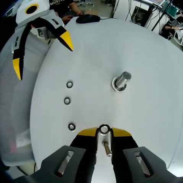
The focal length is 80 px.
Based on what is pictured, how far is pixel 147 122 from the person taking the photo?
0.555ft

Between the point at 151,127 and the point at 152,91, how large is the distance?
105 mm

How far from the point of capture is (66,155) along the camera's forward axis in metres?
0.052

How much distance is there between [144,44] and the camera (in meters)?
0.231

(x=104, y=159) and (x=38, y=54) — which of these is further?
(x=38, y=54)

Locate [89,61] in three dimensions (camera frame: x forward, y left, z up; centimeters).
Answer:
(21.7, 0.8, 8.4)

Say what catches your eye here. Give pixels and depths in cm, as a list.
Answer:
- small washer (104, 126): 11.6 cm
- bolt (106, 146): 14.1 cm

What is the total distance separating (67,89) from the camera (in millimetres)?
202

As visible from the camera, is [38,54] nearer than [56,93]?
No

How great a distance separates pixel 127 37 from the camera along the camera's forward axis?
0.240 metres

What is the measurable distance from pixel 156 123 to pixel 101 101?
17.7 cm

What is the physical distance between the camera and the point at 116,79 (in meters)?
0.185

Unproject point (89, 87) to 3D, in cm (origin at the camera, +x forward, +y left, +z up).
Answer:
(20.0, 0.5, 1.0)

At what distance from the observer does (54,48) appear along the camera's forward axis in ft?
0.796

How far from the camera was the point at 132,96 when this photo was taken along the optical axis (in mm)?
189

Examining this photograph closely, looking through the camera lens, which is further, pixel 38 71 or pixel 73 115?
pixel 38 71

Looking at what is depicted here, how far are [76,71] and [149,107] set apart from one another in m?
0.224

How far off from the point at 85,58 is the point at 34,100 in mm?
198
